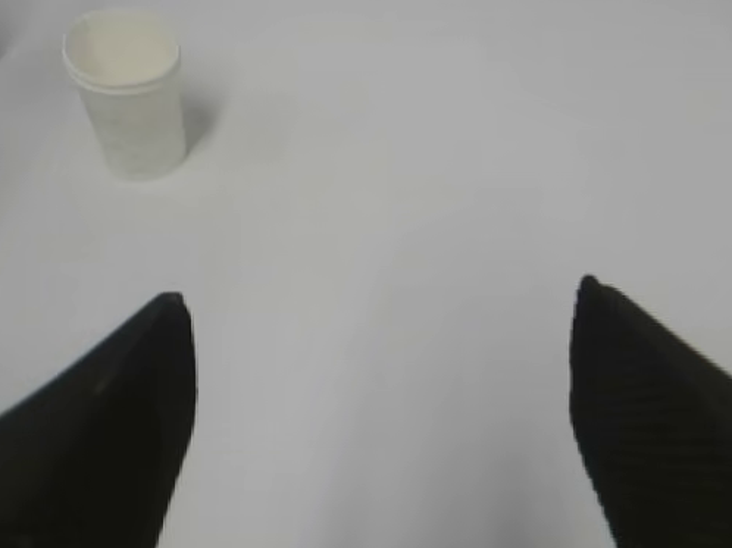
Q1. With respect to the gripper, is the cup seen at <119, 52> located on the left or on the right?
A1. Left.

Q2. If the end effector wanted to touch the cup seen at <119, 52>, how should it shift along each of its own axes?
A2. Left 164 mm, down 44 mm, forward 368 mm.

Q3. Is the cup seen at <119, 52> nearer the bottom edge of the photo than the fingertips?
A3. No.

